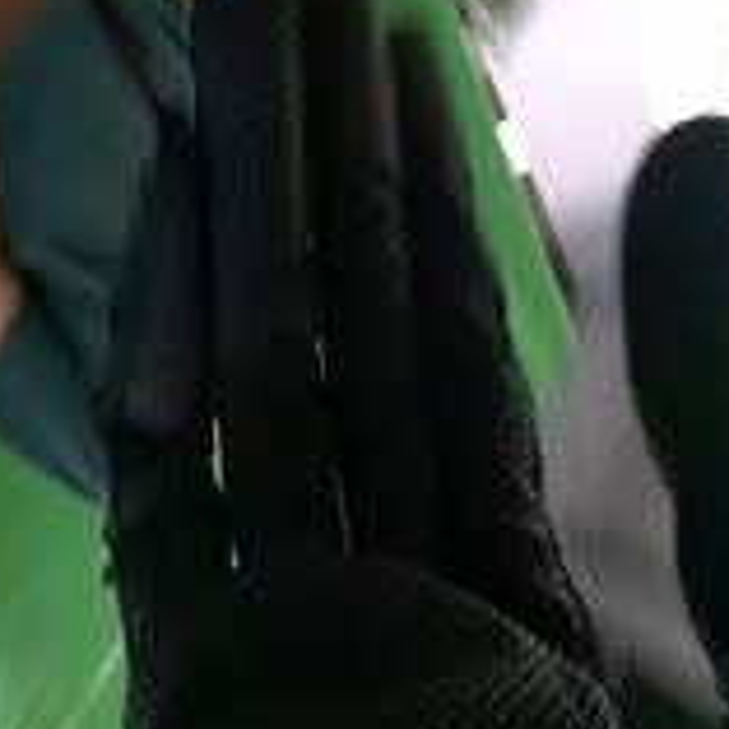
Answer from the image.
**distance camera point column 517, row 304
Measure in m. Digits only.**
1.607

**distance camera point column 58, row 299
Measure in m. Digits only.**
0.754

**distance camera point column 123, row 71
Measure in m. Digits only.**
0.735

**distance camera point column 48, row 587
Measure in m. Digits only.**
1.192

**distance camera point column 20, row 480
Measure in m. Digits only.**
1.152

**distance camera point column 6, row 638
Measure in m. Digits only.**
1.157

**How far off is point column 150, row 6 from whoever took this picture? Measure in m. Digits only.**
0.749

